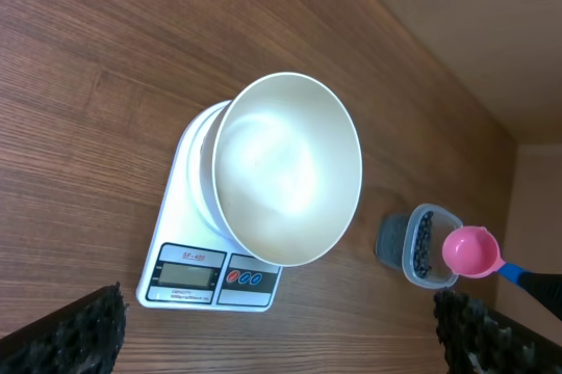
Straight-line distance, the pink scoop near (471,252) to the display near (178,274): 39.1 cm.
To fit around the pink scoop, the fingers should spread 7.1 cm.
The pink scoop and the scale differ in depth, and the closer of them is the scale.
